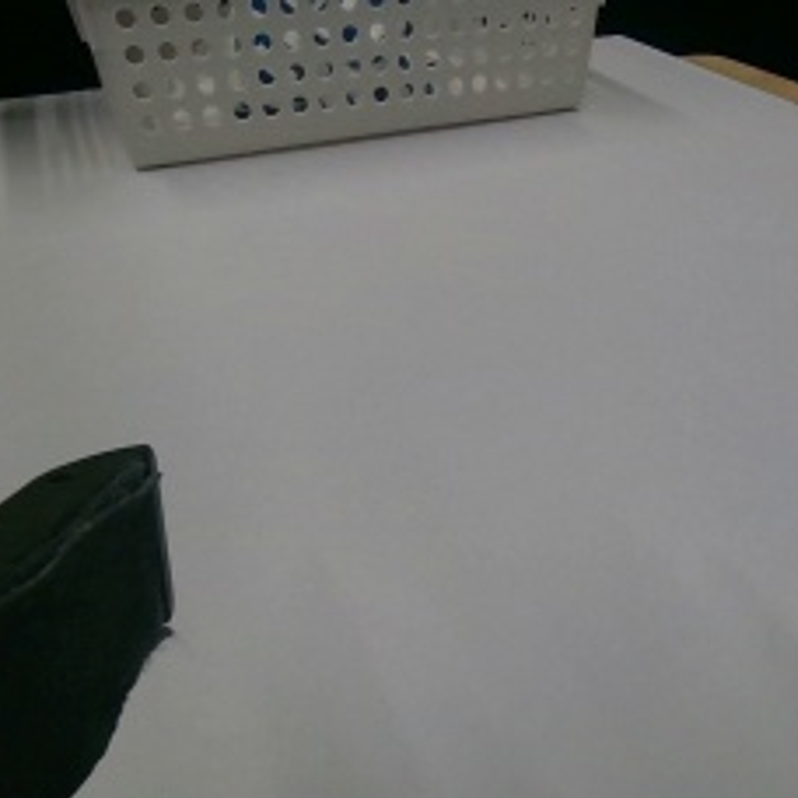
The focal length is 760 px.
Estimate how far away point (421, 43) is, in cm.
40.2
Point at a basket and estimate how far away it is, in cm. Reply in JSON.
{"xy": [327, 68], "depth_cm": 38.8}
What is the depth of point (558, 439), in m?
0.226
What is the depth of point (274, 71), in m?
0.378
